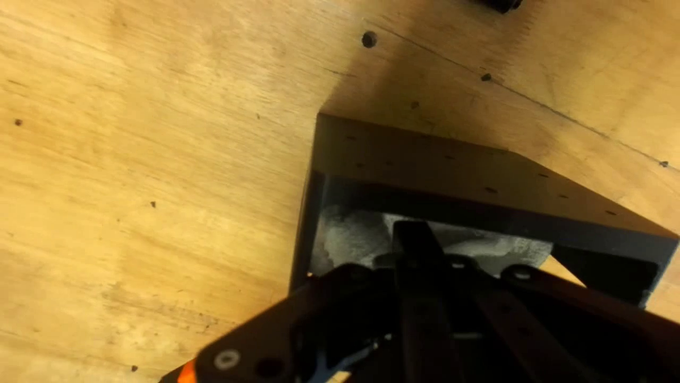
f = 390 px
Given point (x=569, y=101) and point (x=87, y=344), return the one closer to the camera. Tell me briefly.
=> Point (x=569, y=101), it seems.
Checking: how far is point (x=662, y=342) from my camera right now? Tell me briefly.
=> Close to 9.1 cm.
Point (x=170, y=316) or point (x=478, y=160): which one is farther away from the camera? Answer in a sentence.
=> Point (x=170, y=316), it's more distant.
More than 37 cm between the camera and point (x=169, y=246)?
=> No
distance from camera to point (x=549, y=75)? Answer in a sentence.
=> The depth is 24.6 cm.
